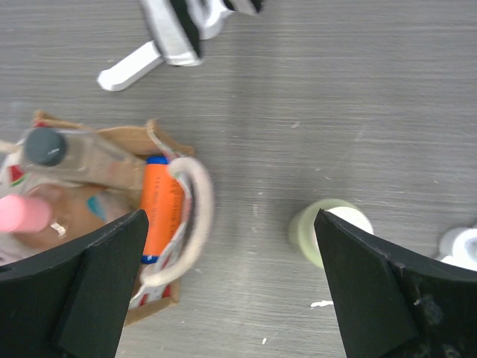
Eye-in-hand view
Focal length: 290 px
In the left-right direction, how far is the spot located at (112,139) from the fingers? Tell me briefly. -> About 128 millimetres to the left.
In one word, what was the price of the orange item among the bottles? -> Unknown
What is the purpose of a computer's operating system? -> An operating system manages the computer's hardware and allows other programs to run.
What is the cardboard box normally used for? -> Storing or carrying items
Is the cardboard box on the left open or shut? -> It is open.
